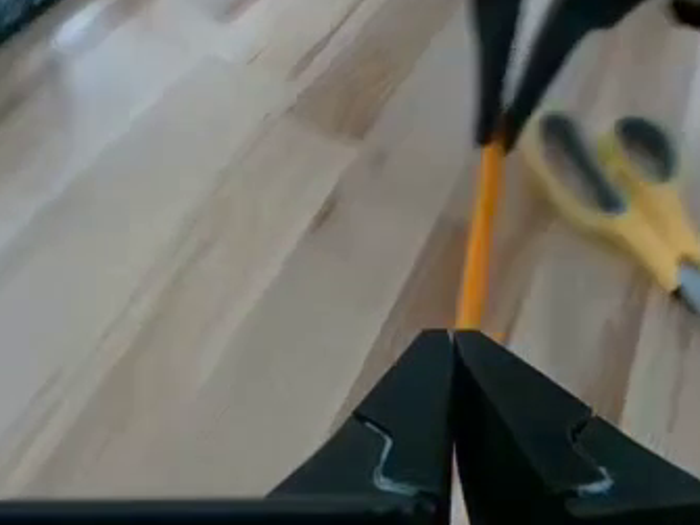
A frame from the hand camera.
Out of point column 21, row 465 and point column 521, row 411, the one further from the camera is point column 21, row 465.
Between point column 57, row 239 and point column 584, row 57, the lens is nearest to point column 57, row 239.
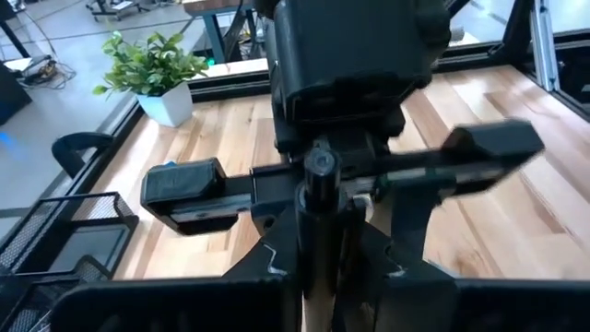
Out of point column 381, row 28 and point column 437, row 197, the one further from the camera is point column 437, row 197.
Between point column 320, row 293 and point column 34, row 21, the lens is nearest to point column 320, row 293.
